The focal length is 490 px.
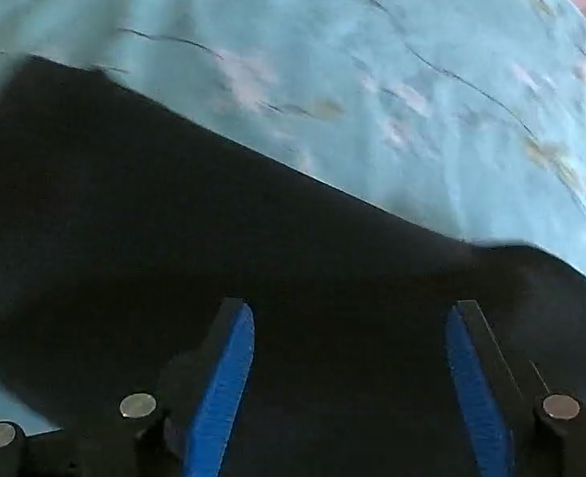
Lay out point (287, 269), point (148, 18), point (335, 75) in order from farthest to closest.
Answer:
point (335, 75) > point (148, 18) > point (287, 269)

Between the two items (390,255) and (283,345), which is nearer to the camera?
(283,345)

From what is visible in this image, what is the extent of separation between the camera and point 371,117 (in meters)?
0.31

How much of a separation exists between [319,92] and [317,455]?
216 mm

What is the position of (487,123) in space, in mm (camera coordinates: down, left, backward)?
(-87, -150, -353)

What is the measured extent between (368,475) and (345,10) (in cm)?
33.0

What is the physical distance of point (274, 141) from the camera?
26.5 cm

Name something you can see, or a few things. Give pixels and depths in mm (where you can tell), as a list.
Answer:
- floral turquoise bedsheet [359, 30]: 351 mm
- dark pants [214, 255]

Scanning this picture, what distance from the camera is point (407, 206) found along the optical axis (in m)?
0.28

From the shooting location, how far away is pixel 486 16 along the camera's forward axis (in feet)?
1.46

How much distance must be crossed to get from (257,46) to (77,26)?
0.12 metres

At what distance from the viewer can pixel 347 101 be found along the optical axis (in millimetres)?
306

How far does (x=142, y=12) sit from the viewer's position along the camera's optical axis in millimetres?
275

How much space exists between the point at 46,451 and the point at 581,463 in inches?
3.46

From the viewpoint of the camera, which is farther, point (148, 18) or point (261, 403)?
point (148, 18)

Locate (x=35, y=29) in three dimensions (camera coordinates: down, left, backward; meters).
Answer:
(-0.113, 0.151, -0.236)

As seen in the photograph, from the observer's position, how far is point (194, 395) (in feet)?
0.28

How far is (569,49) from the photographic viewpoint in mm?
480
